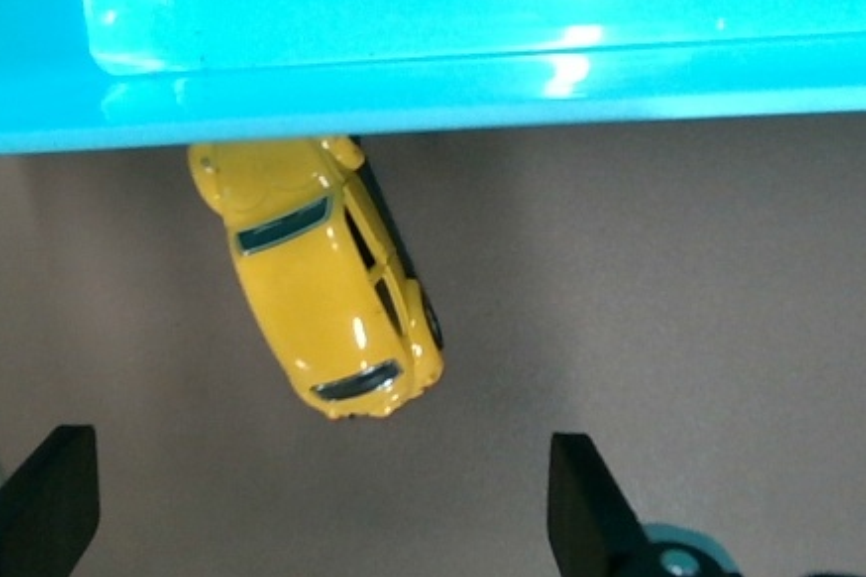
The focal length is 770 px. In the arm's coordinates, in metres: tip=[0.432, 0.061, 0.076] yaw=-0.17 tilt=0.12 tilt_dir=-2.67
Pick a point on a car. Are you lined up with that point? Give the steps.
Car: at (337, 300)
Going straight down, the gripper lands at: (354, 374)
Offset right in the picture ≈ -0.004 m
Offset up in the picture ≈ 0.023 m
Picture right, in the arm's axes = (cos(yaw), sin(yaw)) = (cos(-0.17), sin(-0.17)) = (0.986, -0.169)
Picture up, in the arm's axes = (-sin(yaw), cos(yaw)) = (0.169, 0.986)
Move = offset right × picture right + offset up × picture up = -0.004 × (0.986, -0.169) + 0.023 × (0.169, 0.986) = (0.000, 0.023) m
New position = tip + move = (0.432, 0.061) + (0.000, 0.023) = (0.432, 0.084) m
Distance to move = √(0.000² + 0.023²) = 0.023 m
Lined up (within 0.02 m)? 0.023 ≥ 0.02, so no
